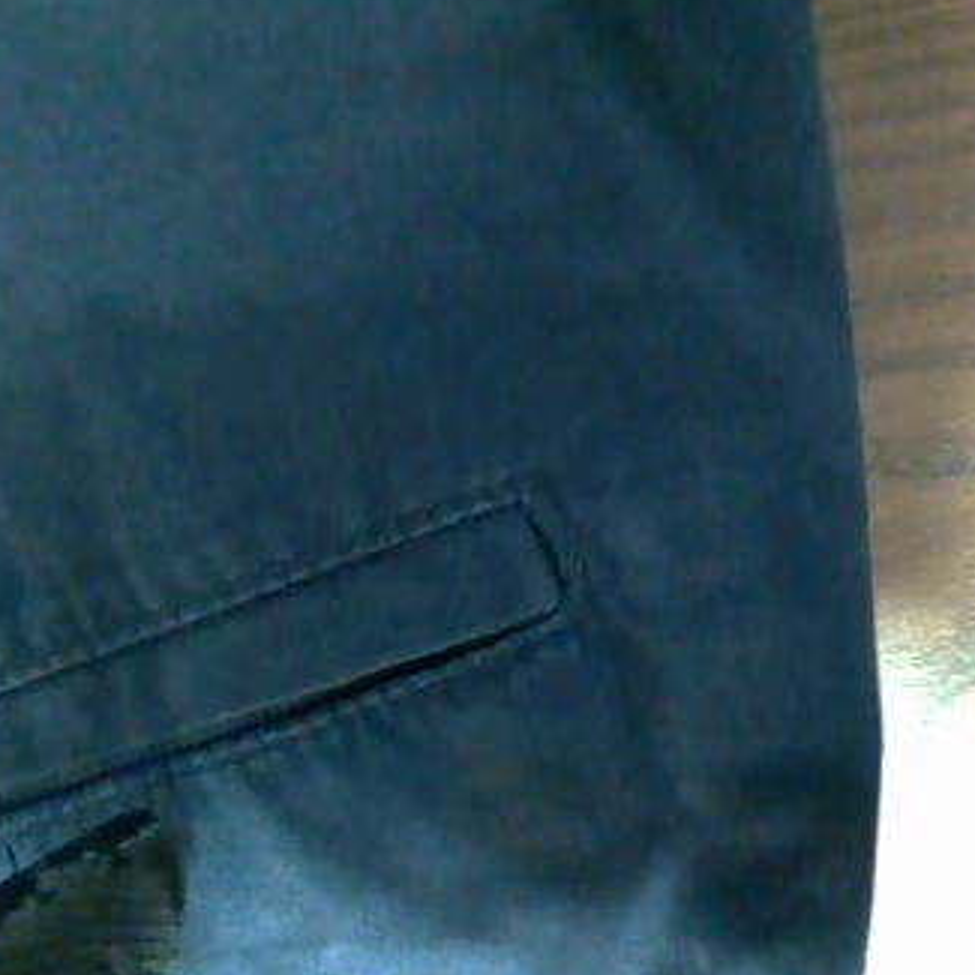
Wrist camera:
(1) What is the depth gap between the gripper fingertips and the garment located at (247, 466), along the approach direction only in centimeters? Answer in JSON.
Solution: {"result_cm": 3.7}
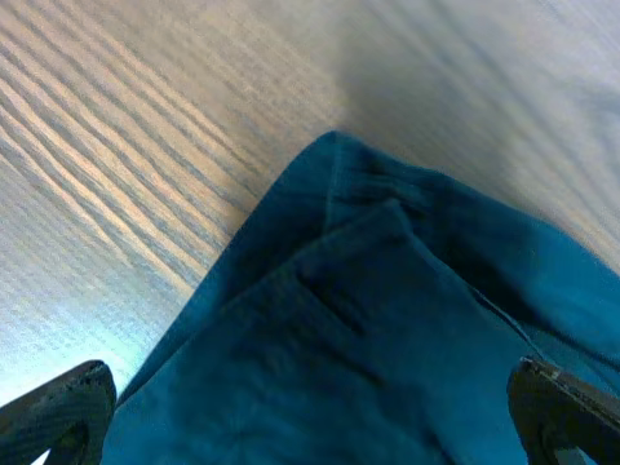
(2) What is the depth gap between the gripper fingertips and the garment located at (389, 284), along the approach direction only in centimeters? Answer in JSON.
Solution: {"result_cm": 11.6}
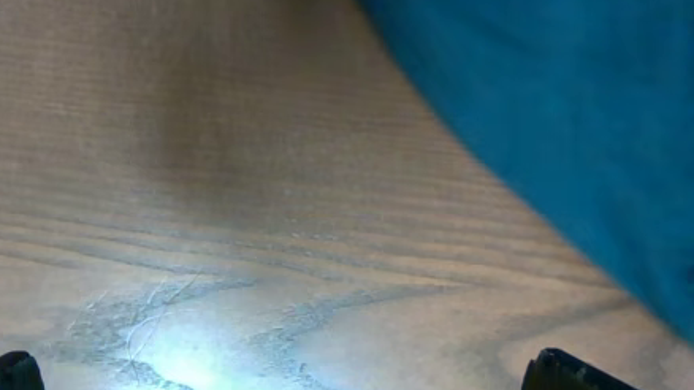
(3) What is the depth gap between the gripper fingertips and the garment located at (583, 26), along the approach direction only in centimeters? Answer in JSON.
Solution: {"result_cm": 23.0}
